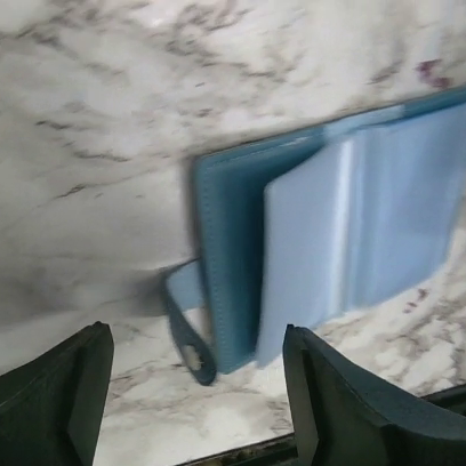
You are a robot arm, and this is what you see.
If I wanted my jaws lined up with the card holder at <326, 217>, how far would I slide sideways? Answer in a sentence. The sideways correction needed to align the end effector with the card holder at <326, 217> is 0.052 metres right.
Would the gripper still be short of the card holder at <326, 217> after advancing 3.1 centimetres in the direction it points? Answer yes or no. yes
